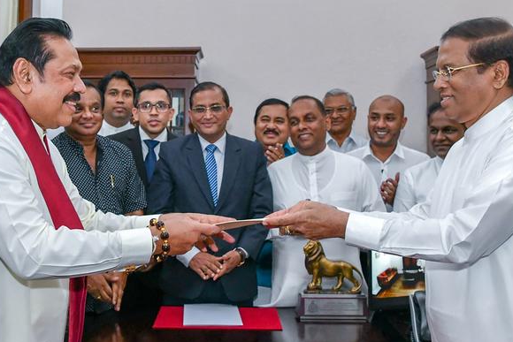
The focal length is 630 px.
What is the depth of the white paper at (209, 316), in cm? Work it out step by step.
Edges: (182, 315), (240, 315)
True span ≈ 24.7 cm
Apparent span = 240 − 182 = 58 px
Depth = focal length × true span ÷ apparent span = 630 × 24.7 ÷ 58 = 268.3 cm
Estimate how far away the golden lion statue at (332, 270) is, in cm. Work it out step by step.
Edges: (306, 269), (359, 270)
True span ≈ 23.6 cm
Apparent span = √((359 − 306)² + (270 − 269)²) = 53 px
Depth = focal length × true span ÷ apparent span = 630 × 23.6 ÷ 53 = 280.5 cm
